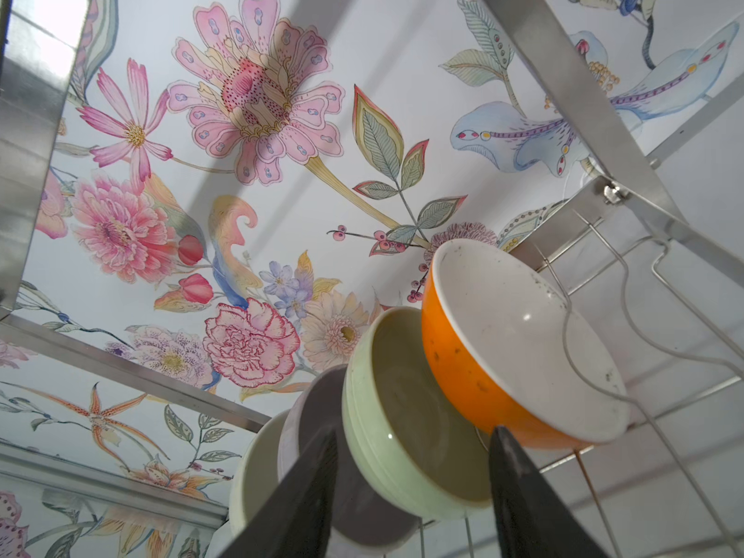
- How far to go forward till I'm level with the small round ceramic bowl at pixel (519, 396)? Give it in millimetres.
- Approximately 20 millimeters.
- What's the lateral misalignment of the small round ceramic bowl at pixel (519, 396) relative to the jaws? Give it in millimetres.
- 42 millimeters right, more or less.
